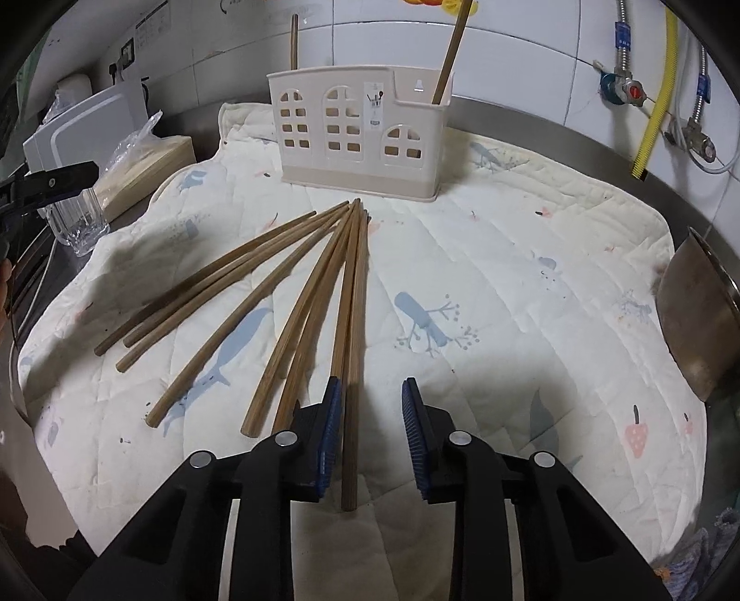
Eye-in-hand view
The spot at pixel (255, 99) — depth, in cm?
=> The spot at pixel (255, 99) sits about 33.8 centimeters away.
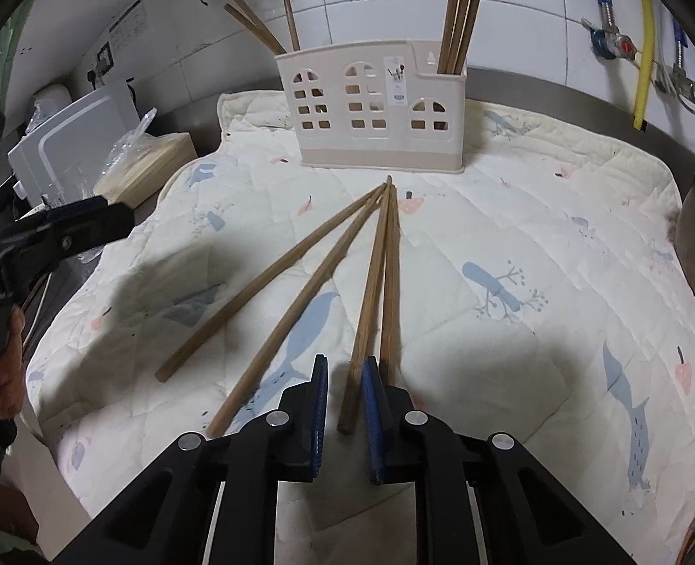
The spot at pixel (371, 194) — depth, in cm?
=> The spot at pixel (371, 194) sits about 25.0 centimeters away.
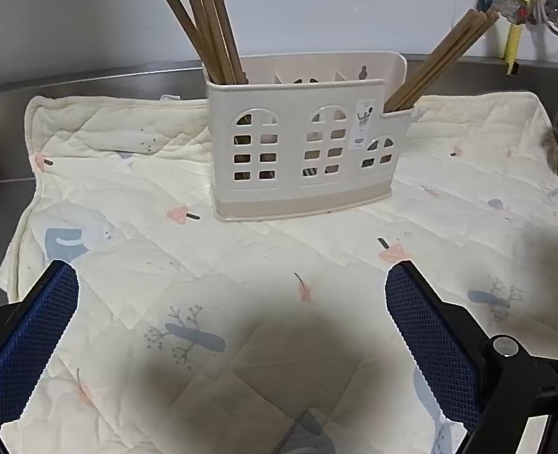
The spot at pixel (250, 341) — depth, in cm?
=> The spot at pixel (250, 341) sits about 27.7 centimeters away.
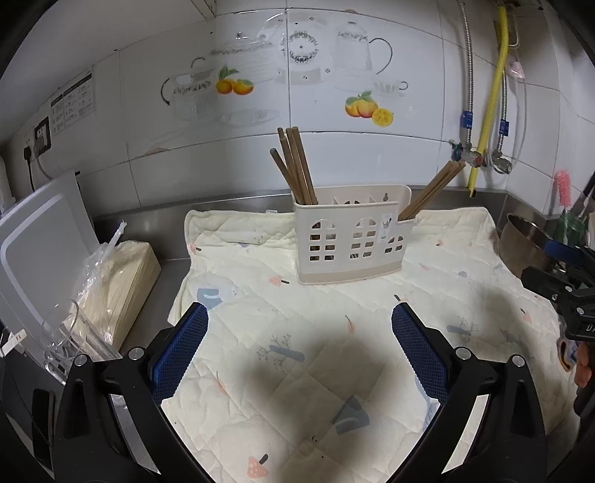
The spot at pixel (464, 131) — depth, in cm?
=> The spot at pixel (464, 131) sits about 36.5 centimeters away.
